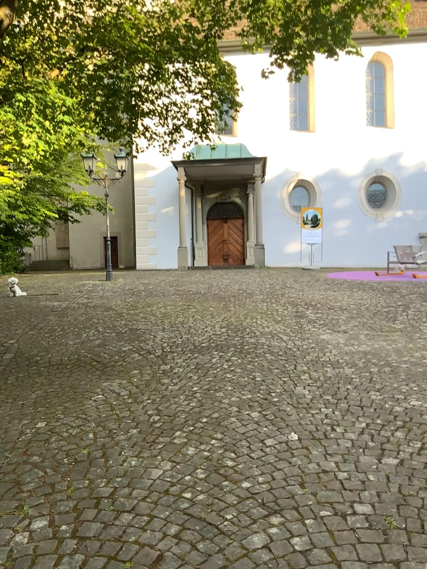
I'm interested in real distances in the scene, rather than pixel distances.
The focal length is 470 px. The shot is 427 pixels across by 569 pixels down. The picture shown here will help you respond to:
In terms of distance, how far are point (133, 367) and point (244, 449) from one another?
7.60 feet

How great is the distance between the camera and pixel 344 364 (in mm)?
4250

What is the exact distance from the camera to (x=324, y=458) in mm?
2574

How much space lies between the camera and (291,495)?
222 centimetres

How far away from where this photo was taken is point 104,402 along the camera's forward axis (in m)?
3.73

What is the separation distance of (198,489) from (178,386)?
1.69 m

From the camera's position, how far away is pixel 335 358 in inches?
176

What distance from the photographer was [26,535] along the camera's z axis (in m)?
2.07

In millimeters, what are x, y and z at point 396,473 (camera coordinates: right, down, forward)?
(921, 982, 2373)

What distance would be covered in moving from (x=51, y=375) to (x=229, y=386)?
198cm

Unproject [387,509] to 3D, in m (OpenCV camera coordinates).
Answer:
(0.77, 1.02, 2.08)

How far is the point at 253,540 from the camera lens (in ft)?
6.29

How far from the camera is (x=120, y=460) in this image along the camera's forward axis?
106 inches

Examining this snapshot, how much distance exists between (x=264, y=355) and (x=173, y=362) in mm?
936

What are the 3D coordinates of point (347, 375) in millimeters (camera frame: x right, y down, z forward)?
(1121, 813, 3938)

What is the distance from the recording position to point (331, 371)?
4.09m

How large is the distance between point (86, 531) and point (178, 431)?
1.03 meters
